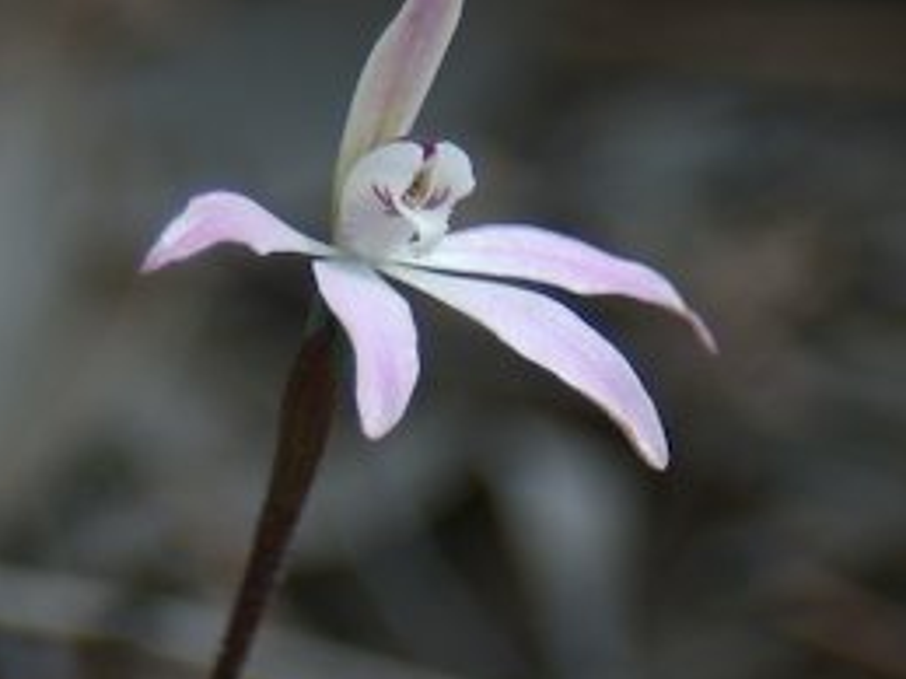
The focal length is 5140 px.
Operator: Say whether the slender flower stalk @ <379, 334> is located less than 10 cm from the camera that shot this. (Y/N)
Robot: N.
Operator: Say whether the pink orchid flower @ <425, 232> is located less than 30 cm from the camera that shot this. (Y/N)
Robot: Y.
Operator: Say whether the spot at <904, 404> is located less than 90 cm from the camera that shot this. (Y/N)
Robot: Y.
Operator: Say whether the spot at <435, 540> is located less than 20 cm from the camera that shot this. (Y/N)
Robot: N.
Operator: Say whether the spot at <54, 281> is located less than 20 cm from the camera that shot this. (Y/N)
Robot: N.
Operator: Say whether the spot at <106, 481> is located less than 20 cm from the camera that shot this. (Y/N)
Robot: N.
